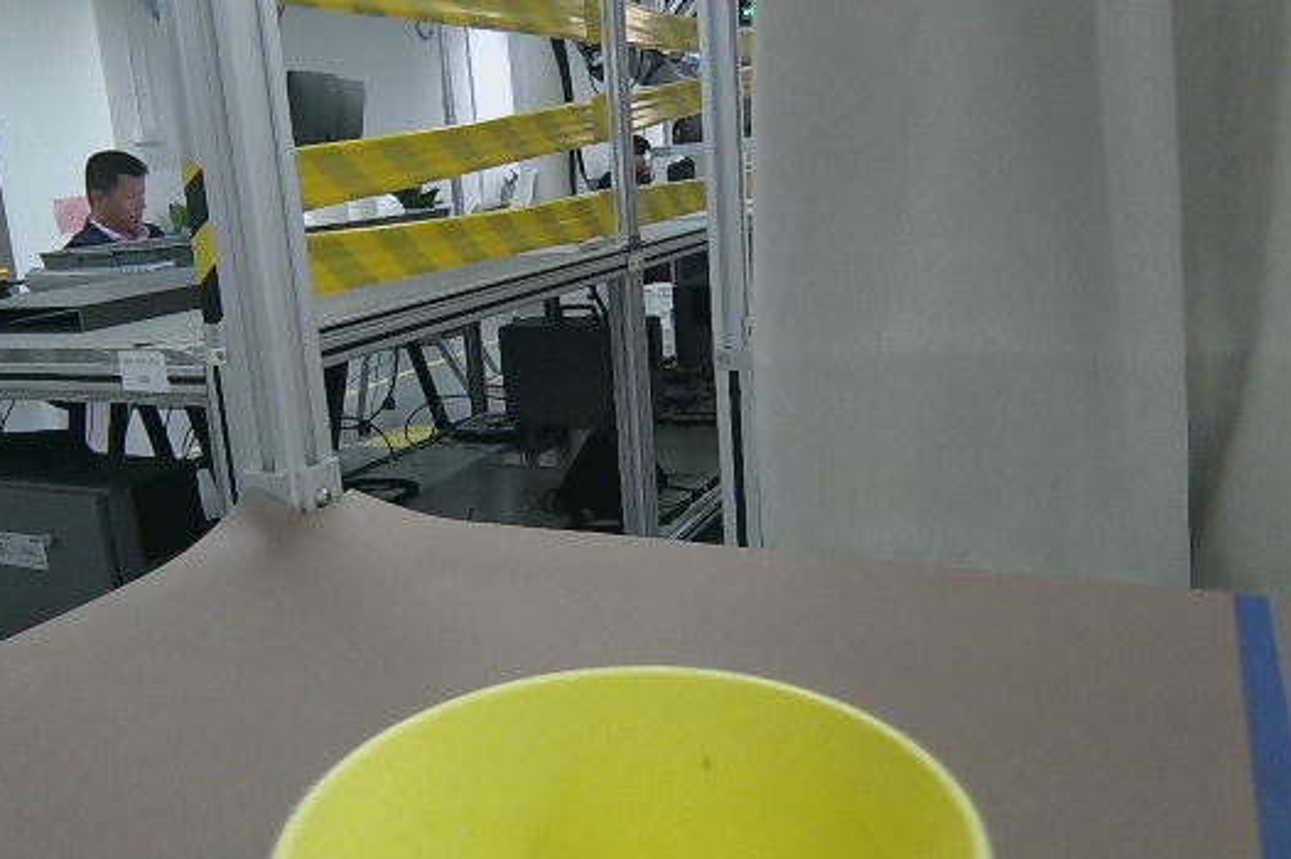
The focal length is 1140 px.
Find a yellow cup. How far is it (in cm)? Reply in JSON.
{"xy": [600, 833], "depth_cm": 15.4}
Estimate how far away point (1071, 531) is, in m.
0.921
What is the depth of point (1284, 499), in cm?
84.2
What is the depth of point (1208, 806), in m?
0.281
